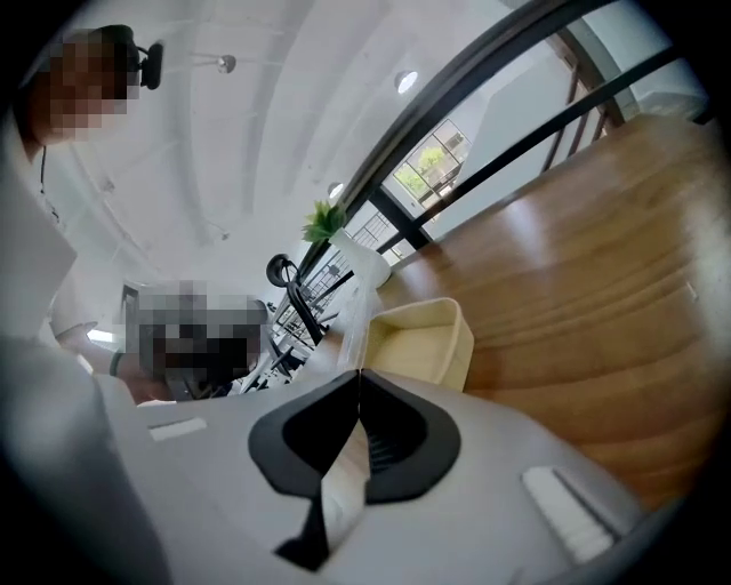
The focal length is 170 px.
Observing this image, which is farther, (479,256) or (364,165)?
(364,165)

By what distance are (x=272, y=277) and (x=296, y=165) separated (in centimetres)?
520.7

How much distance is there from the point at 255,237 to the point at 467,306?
5401 mm

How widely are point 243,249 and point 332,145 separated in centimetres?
421.7

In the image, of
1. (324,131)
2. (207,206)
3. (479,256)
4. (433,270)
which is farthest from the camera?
(324,131)

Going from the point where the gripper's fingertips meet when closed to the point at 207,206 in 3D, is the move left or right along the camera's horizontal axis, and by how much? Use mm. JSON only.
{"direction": "left", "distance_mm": 3356}

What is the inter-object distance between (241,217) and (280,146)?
2156 millimetres

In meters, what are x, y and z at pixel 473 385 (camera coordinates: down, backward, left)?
(0.088, -0.127, -0.102)

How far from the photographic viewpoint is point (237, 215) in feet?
13.035

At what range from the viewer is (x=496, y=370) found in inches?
4.73

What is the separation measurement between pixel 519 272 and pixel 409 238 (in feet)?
1.391

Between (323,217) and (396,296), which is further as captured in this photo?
(323,217)

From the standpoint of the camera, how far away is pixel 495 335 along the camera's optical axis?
0.475ft

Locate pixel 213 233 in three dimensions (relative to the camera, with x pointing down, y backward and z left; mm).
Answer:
(-1384, -3524, 3777)

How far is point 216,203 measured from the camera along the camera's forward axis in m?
3.045

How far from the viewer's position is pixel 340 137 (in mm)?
4426

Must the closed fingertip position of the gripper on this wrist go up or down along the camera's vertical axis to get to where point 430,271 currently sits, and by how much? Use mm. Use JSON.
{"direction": "up", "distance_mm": 88}

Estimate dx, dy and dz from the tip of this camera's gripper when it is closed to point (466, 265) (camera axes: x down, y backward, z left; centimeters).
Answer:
(-9.0, -15.5, -18.4)

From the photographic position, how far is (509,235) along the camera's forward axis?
0.692 ft

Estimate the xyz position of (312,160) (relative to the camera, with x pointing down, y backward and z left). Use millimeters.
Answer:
(-3989, -4605, 1513)

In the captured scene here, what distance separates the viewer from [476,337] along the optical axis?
0.161 m

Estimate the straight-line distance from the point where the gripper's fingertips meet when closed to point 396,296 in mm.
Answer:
308

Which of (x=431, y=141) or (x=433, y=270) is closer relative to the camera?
(x=433, y=270)

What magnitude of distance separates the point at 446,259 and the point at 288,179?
19.549 ft

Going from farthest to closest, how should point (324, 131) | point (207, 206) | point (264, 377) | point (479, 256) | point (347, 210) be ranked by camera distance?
point (324, 131)
point (207, 206)
point (264, 377)
point (347, 210)
point (479, 256)

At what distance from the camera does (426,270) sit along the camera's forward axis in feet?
1.200

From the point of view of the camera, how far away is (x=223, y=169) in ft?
8.254
